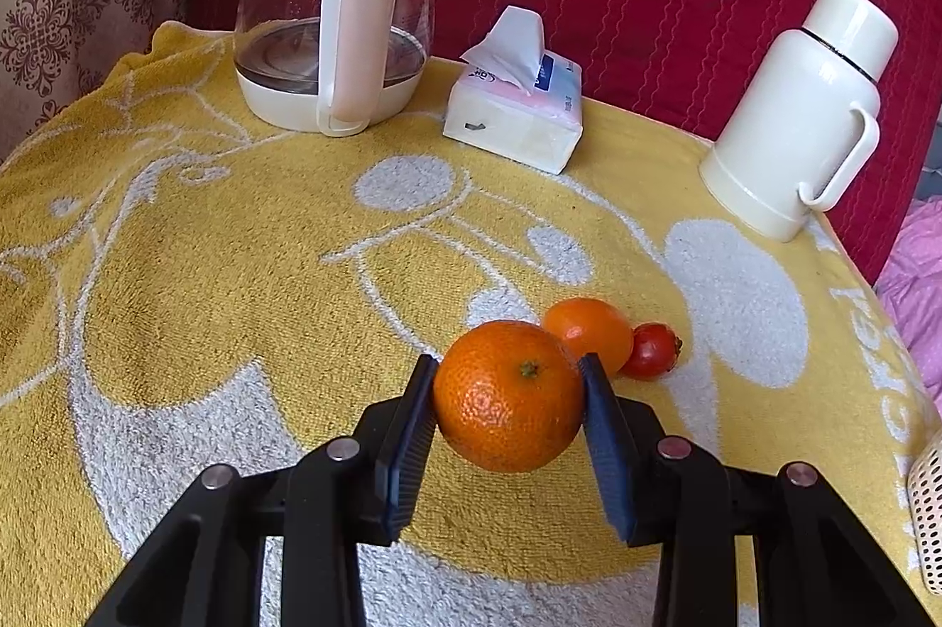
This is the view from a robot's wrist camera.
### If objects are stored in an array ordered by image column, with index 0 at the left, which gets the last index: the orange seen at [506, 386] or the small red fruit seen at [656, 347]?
the small red fruit

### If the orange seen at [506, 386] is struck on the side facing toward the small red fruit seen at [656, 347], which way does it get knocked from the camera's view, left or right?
left

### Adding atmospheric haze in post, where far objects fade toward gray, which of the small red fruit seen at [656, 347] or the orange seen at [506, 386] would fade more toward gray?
the small red fruit

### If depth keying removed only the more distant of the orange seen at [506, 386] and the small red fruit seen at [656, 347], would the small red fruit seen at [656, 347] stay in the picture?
no

